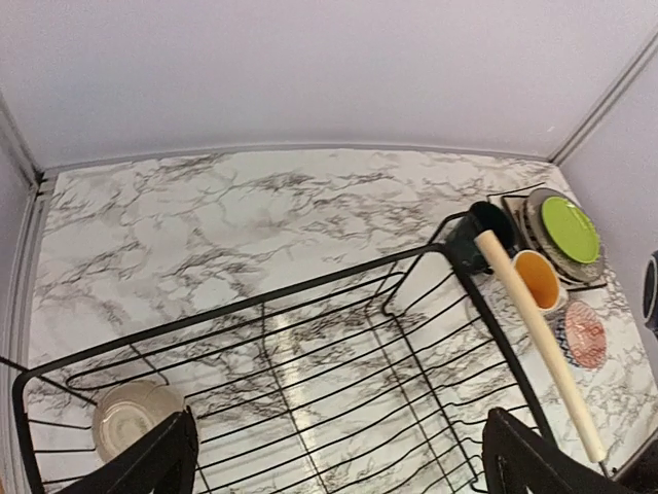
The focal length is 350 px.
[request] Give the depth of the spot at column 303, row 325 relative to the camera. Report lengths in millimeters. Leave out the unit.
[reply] 425
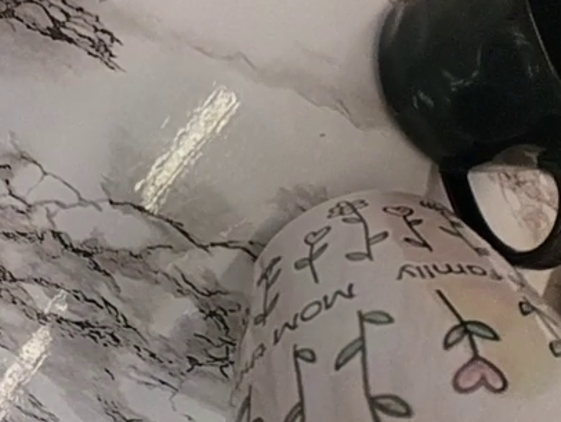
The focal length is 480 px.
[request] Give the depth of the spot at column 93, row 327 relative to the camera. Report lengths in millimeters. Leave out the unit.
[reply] 148
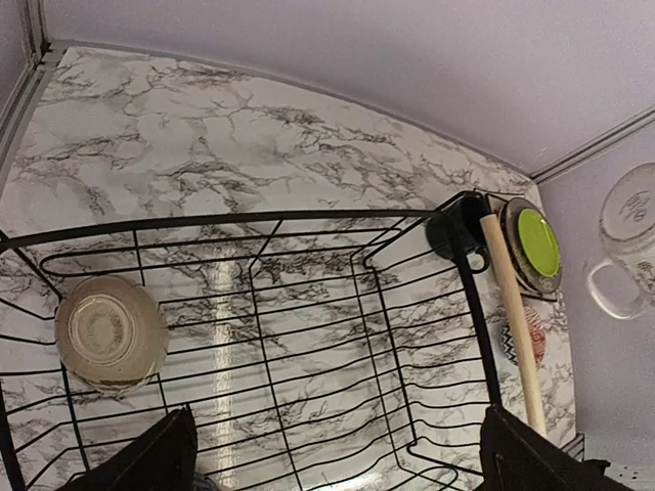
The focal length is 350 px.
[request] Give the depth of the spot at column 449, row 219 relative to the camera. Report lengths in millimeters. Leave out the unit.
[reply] 355
